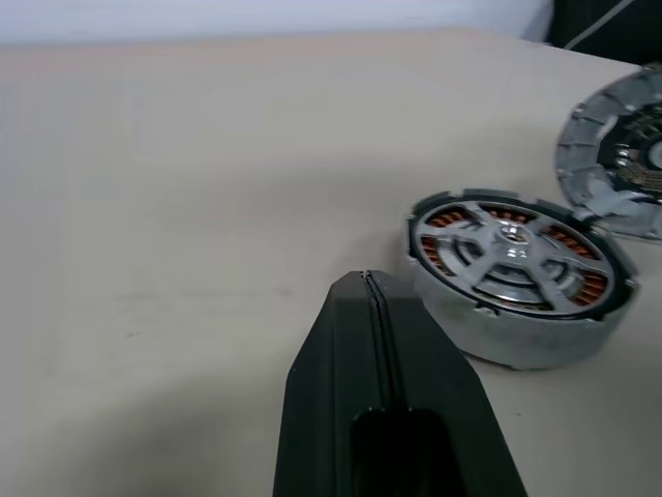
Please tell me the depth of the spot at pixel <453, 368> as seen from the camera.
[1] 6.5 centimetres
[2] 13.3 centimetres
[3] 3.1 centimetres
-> 1
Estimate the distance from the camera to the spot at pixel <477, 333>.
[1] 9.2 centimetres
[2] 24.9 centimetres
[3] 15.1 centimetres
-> 3
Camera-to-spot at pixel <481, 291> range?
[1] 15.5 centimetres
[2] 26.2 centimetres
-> 1
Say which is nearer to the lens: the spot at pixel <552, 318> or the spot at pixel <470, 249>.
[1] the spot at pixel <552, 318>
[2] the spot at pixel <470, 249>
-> 1
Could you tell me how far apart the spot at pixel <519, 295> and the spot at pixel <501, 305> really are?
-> 1.2 centimetres
